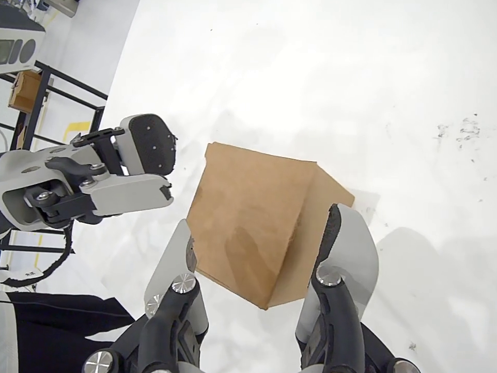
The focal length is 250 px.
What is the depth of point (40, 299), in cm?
65.5
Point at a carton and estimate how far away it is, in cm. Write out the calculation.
Position in the image: (254, 185)
Edge pixels: (221, 285), (289, 158)
Size in pixels = √((289 - 221)² + (285 - 158)²) = 144 px
True size ≈ 7.9 cm
Distance from the camera = focal length · true size / size in pixels = 250 · 7.9 / 144 = 13.7 cm
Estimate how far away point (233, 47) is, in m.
0.288
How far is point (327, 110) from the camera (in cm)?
20.7
